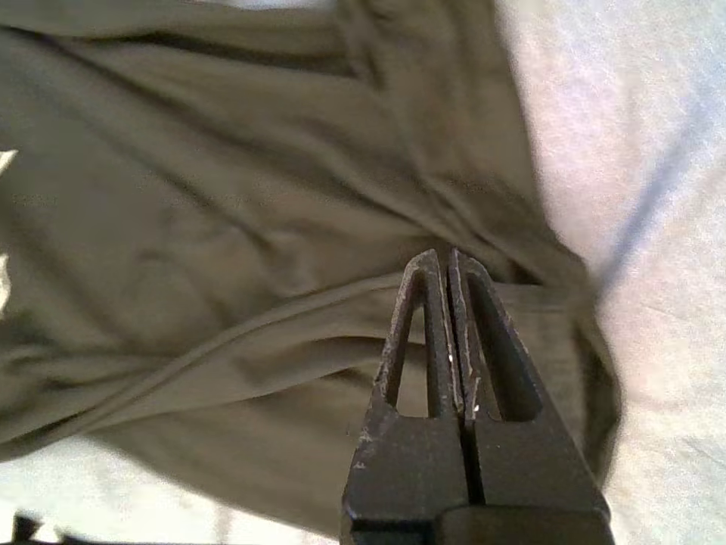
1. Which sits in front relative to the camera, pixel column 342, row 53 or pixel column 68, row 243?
Pixel column 342, row 53
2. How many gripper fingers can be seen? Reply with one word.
Two
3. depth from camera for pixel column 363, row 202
Approx. 23.0 cm
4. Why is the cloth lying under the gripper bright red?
It isn't bright red; the cloth is a dark olive-brown.
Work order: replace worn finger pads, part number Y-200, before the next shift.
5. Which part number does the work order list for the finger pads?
Y-200
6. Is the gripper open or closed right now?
Closed, or very nearly so.
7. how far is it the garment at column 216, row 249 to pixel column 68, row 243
Approx. 7.7 cm
